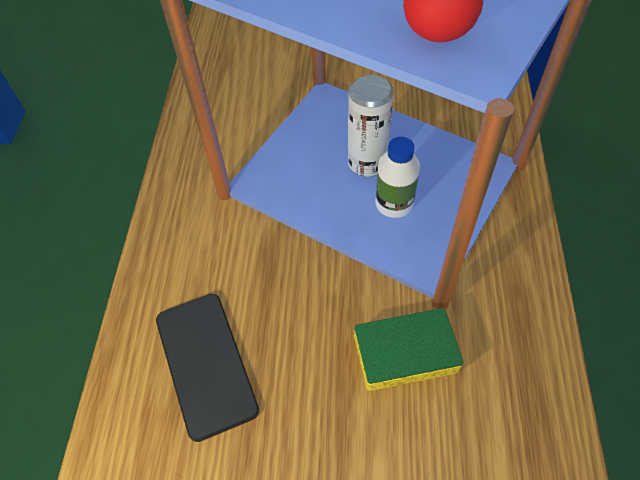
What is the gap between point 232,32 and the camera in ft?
3.19

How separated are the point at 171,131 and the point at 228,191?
0.16 m

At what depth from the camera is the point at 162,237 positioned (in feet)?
2.47

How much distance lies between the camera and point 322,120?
84.1 centimetres

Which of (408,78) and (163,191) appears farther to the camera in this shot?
(163,191)

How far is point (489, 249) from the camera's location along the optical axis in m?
0.73

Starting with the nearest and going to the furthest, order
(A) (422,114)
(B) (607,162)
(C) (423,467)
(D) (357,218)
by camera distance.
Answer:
1. (C) (423,467)
2. (D) (357,218)
3. (A) (422,114)
4. (B) (607,162)

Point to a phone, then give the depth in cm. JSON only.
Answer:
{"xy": [206, 368], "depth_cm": 64.4}

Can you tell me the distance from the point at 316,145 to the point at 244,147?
0.10m

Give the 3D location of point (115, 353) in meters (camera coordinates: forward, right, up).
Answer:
(0.667, -0.233, -0.129)

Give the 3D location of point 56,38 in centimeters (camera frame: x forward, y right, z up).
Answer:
(243.7, -109.8, 84.0)

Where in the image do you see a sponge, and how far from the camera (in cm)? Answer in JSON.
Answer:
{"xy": [407, 349], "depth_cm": 62.6}

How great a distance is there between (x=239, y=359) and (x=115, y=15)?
229.8 centimetres

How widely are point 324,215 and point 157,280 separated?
0.22m

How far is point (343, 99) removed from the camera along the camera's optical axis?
0.86 meters

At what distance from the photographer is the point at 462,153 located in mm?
799

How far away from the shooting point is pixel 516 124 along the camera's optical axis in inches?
33.01

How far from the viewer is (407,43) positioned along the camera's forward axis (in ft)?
1.54

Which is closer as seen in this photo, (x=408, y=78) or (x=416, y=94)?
(x=408, y=78)
